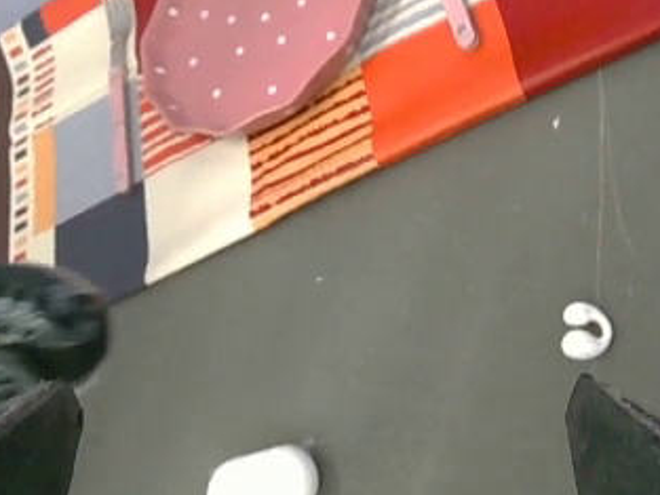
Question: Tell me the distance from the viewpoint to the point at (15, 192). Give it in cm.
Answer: 68.7 cm

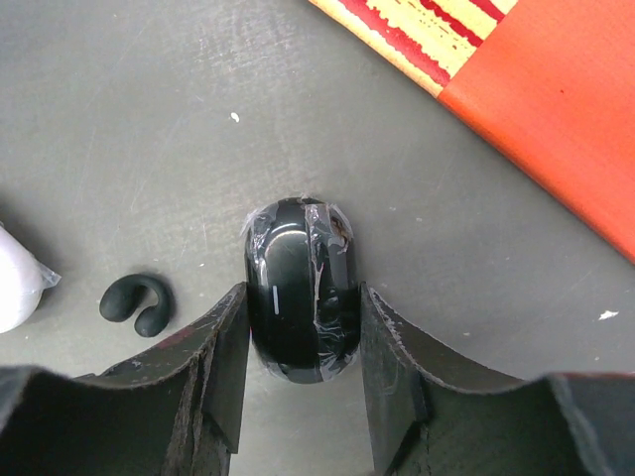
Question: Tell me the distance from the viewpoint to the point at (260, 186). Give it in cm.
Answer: 15.3 cm

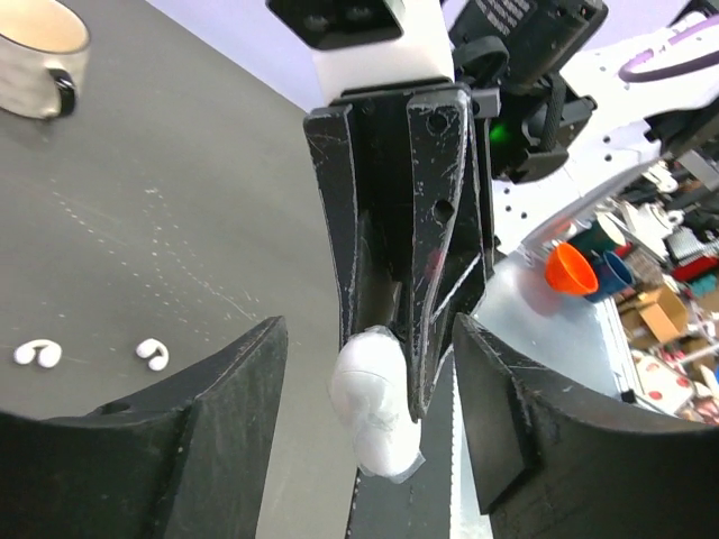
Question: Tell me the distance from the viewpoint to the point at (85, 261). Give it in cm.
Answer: 39.3 cm

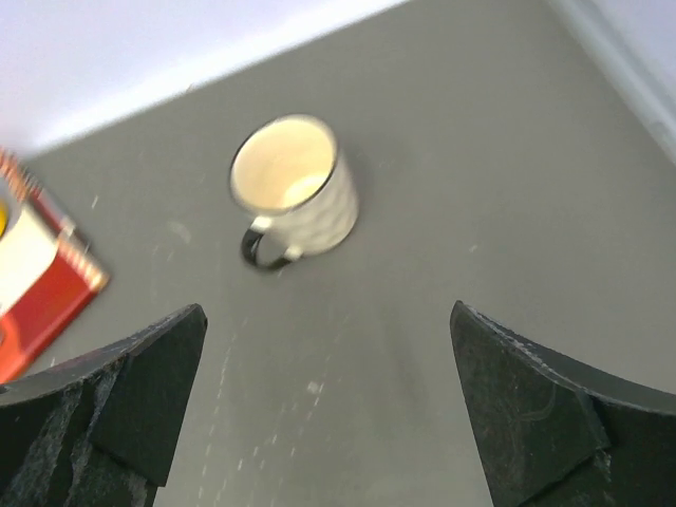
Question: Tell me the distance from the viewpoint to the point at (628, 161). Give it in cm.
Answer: 33.7 cm

